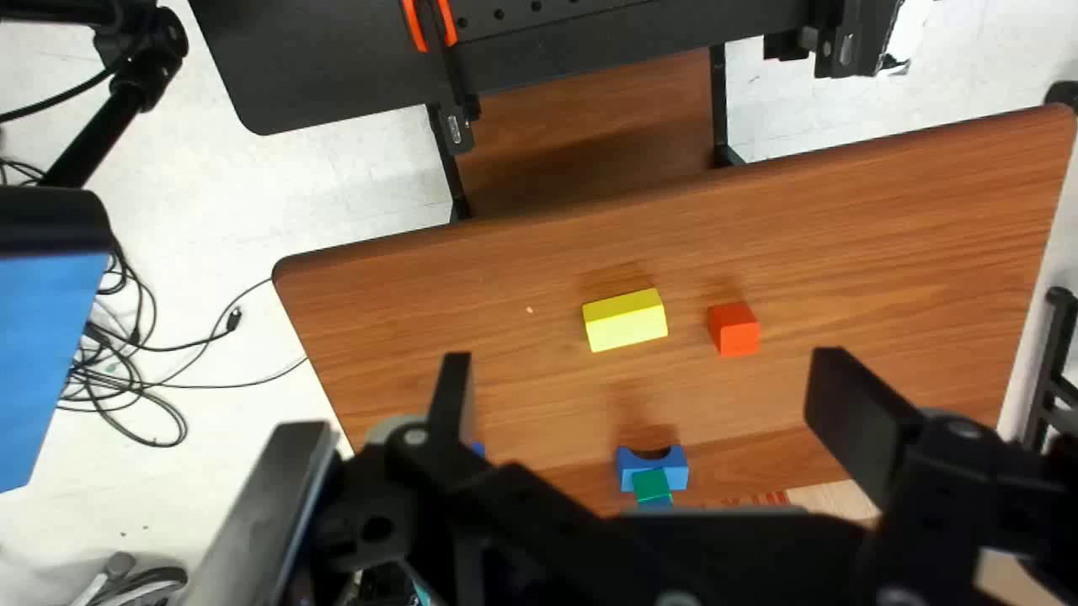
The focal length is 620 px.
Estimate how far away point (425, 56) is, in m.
0.461
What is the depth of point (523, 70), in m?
0.475
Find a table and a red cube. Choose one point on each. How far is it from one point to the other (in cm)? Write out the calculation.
Table: at (909, 252), depth ≈ 48.3 cm
Red cube: at (735, 330), depth ≈ 48.0 cm
Difference in the image plane ≈ 14.9 cm
Depth difference = 48.3 − 48.0 = 0.3 cm
Total distance = √(difference in the image plane² + depth difference²) = √(14.9² + 0.3²) = 14.9 cm
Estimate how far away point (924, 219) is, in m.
0.469
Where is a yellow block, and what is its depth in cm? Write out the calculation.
Position in the image: (627, 321)
Edge pixels: (584, 329), (664, 310)
Span in pixels = √((664 − 584)² + (329 − 310)²) = 82 px
Actual span ≈ 6.3 cm
Distance from the camera = focal length × actual span / span in pixels = 620 × 6.3 / 82 = 47.6 cm
